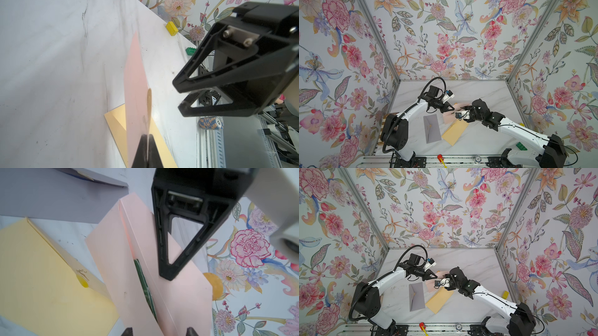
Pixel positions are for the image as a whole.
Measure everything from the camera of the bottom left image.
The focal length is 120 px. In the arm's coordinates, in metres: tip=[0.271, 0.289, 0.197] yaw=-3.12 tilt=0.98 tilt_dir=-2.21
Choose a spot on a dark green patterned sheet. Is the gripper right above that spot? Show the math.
Dark green patterned sheet: pixel (146, 287)
Where the gripper would land: (94, 314)
Error right in the picture ≈ 0.008 m
Error up in the picture ≈ 0.038 m
Picture right, in the arm's axes = (cos(yaw), sin(yaw)) = (cos(-3.12), sin(-3.12)) = (-1.000, -0.022)
Picture up, in the arm's axes = (-sin(yaw), cos(yaw)) = (0.022, -1.000)
Move = error right × picture right + error up × picture up = 0.008 × (-1.000, -0.022) + 0.038 × (0.022, -1.000) = (-0.007, -0.038) m
Goal = tip + move = (0.271, 0.289) + (-0.007, -0.038) = (0.264, 0.251) m
Length of the move = √((-0.007)² + (-0.038)²) = 0.039 m
Lined up (within 0.02 m)? 0.039 ≥ 0.02, so no
